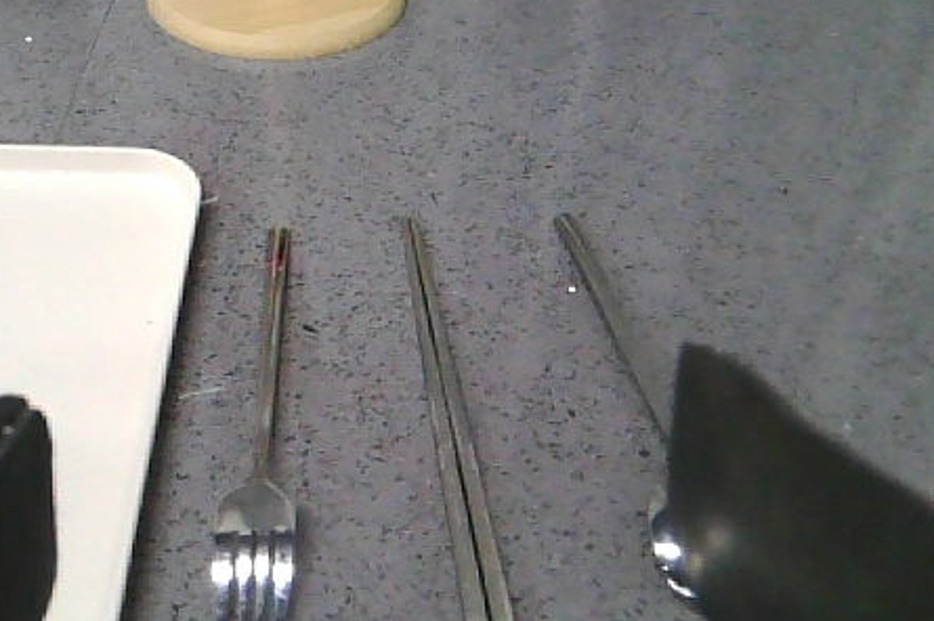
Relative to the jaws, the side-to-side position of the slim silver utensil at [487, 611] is 36 mm right.
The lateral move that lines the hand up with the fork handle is 34 mm left.
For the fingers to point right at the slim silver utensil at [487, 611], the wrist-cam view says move down.
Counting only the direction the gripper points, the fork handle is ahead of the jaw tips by 290 mm.
